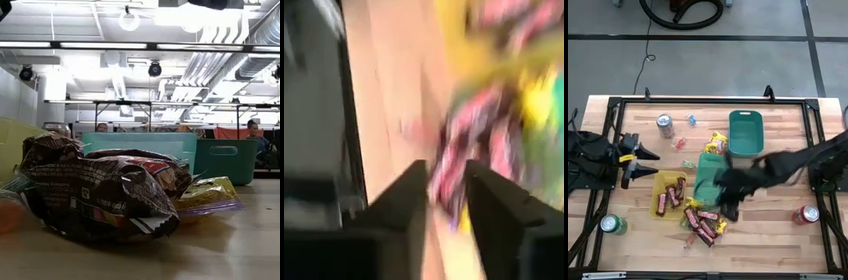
how far left or right do the fingers have to go to be in line with the candy near (500, 150)
Round it.
=> right by 0.07 m
Approach-axis distance from fingertips to the candy near (500, 150), please. Round it.
=> 0.15 m
